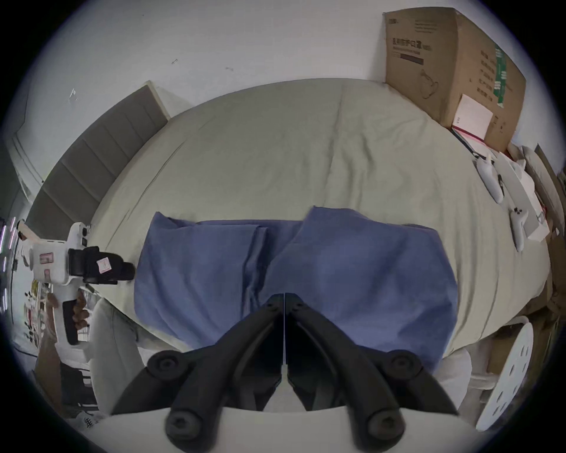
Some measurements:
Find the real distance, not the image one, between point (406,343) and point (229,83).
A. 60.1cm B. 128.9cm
B. 128.9cm

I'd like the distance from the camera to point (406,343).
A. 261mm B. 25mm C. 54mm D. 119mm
D. 119mm

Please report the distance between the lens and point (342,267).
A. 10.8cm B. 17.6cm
B. 17.6cm

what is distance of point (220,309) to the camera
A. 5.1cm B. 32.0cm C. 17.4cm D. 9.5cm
C. 17.4cm

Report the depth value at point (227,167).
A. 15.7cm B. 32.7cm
B. 32.7cm

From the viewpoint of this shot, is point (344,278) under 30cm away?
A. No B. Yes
B. Yes

